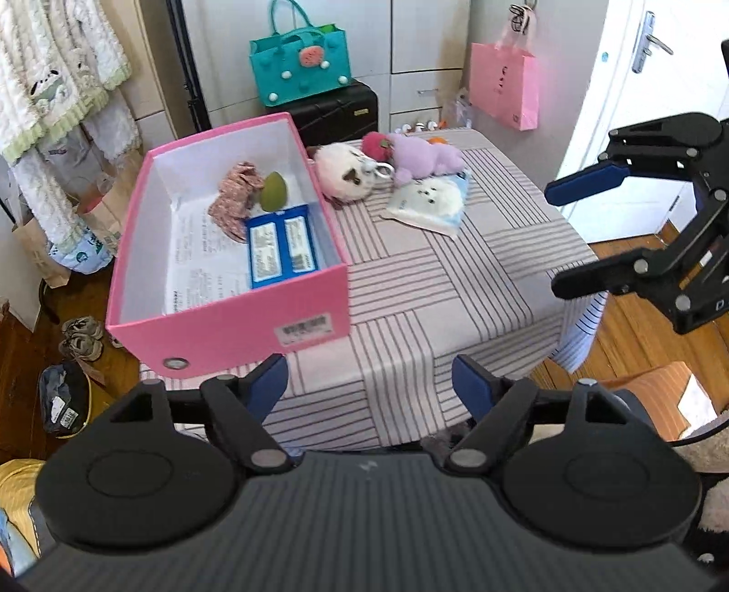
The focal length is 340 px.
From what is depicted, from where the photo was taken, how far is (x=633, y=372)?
34.99 inches

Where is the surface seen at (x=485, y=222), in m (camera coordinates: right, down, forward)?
(0.152, -0.075, 0.413)

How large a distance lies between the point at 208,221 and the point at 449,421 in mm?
379

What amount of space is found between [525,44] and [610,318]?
996 millimetres

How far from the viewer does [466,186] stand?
1.427 feet

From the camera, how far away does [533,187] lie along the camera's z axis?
46.4 centimetres

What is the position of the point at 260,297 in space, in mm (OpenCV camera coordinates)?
(-72, 11, 226)

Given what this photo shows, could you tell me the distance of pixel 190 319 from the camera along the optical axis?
219mm

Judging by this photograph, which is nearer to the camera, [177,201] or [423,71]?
[177,201]

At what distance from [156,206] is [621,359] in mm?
1340

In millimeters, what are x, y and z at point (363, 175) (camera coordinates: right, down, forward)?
(-3, -128, 398)

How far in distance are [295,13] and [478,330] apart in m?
1.06

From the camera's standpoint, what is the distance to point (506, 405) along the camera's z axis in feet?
0.27

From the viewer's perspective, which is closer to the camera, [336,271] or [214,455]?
[214,455]

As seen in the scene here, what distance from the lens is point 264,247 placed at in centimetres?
36.5

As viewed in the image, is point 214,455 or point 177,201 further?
point 177,201

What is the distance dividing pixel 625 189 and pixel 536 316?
1107 mm

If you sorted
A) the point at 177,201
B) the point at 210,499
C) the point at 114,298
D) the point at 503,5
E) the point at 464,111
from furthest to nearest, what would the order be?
the point at 464,111, the point at 503,5, the point at 177,201, the point at 114,298, the point at 210,499

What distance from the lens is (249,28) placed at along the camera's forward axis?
31.15 inches

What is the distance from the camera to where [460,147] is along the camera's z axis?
1.724 feet

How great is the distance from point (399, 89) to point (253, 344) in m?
1.22

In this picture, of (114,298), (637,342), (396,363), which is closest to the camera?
(114,298)

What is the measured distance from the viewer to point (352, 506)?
0.142ft
